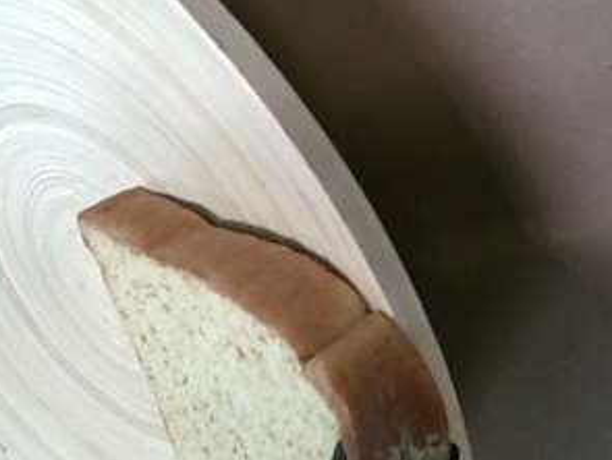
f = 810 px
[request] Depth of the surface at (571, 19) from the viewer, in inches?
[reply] It's roughly 5.8 in from the lens.
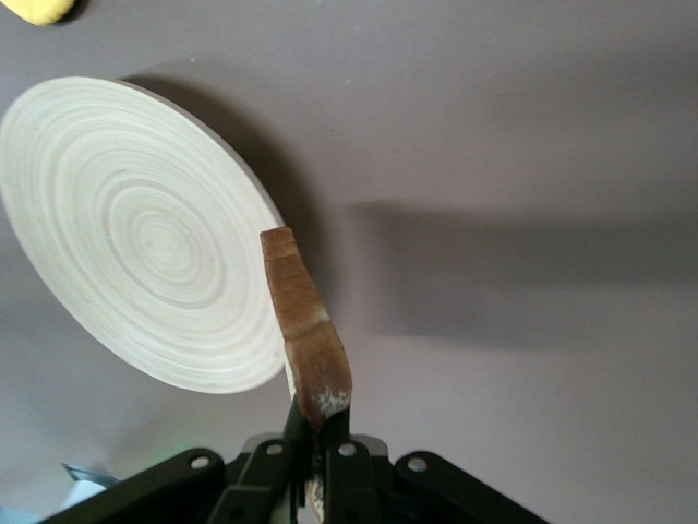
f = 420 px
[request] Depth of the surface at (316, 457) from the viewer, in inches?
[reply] It's roughly 5.3 in from the lens.
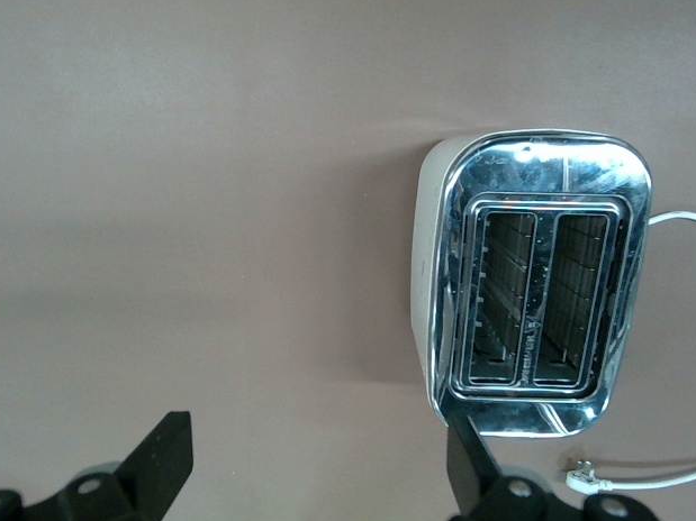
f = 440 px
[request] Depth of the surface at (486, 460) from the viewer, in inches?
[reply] It's roughly 4.6 in from the lens.
